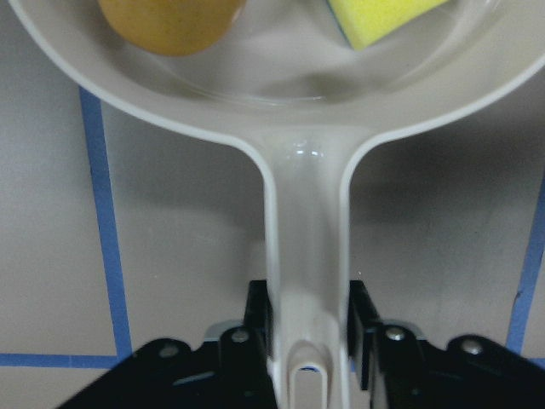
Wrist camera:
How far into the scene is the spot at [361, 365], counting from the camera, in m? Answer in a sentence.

In camera coordinates, the spot at [361, 365] has a depth of 0.124 metres.

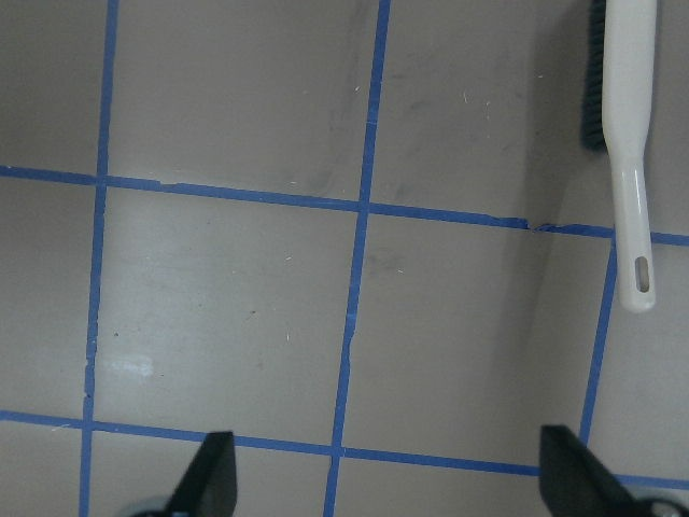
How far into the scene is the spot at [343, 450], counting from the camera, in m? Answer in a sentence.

In camera coordinates, the spot at [343, 450] has a depth of 0.488 metres.

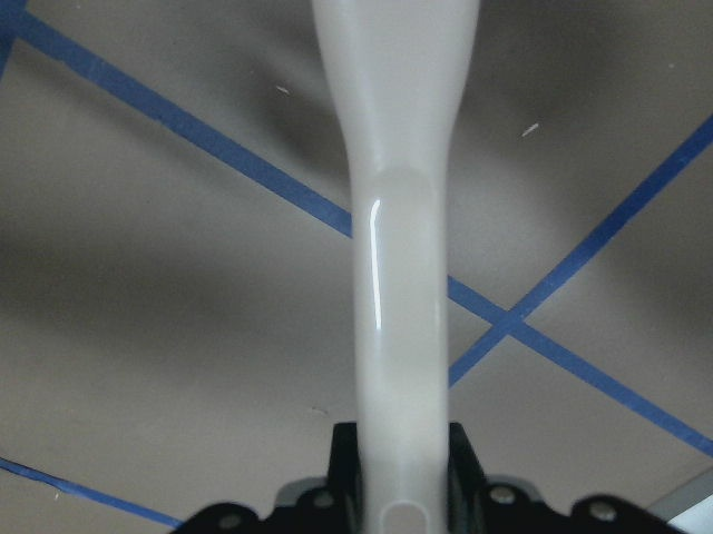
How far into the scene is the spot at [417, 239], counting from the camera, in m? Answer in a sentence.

In camera coordinates, the spot at [417, 239] has a depth of 0.122 metres.

